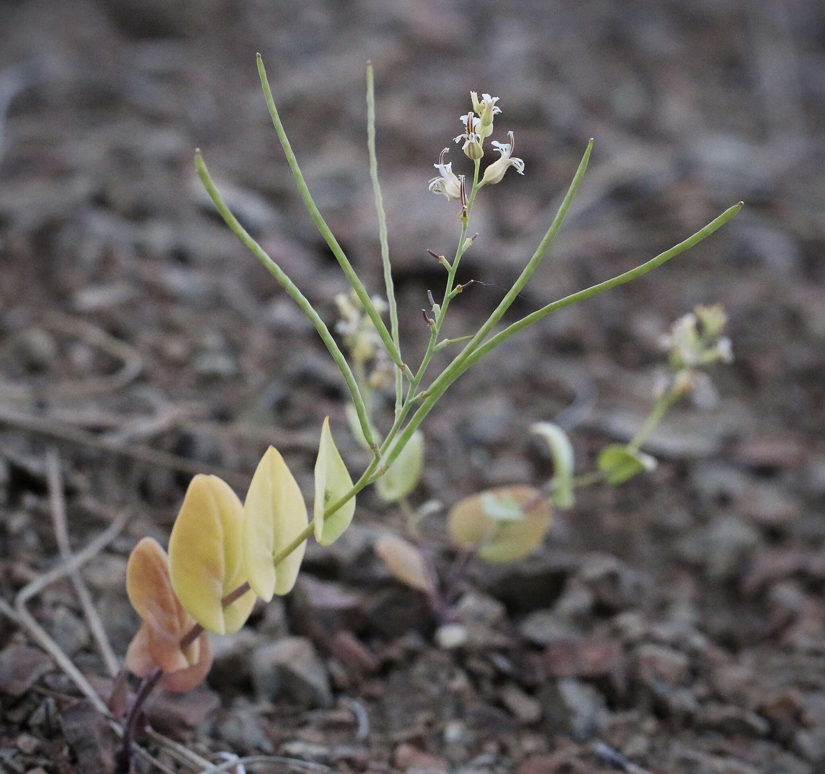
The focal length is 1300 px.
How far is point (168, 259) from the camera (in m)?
0.341
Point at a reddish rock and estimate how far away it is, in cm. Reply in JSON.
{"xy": [582, 658], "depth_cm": 24.5}
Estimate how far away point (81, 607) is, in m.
0.228
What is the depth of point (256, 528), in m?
0.185
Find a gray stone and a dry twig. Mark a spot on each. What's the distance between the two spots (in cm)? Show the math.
Gray stone: pixel (291, 673), depth ≈ 22.7 cm
Dry twig: pixel (67, 556), depth ≈ 23.7 cm
Gap across the image ≈ 4.6 cm
Depth gap = 23.7 - 22.7 = 1.0 cm
Distance = √(gap across the image² + depth gap²) = √(4.6² + 1.0²) = 4.7 cm
